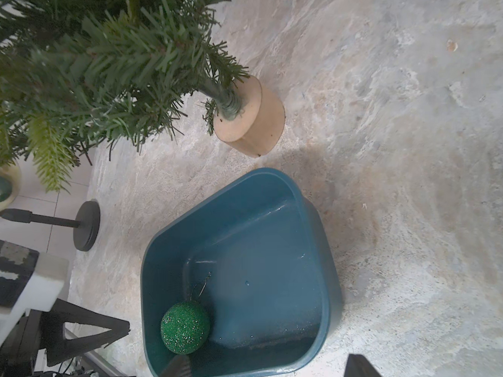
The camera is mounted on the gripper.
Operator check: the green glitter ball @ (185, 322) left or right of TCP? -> left
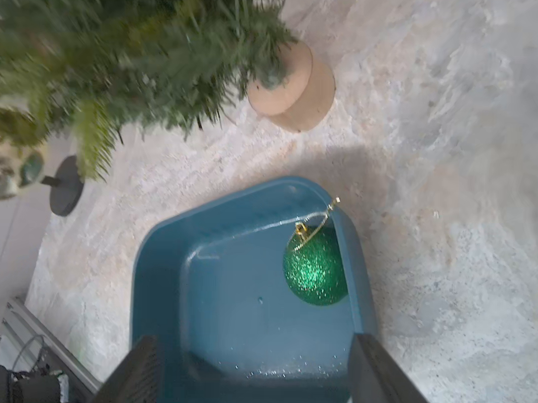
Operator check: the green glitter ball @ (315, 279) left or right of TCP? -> right
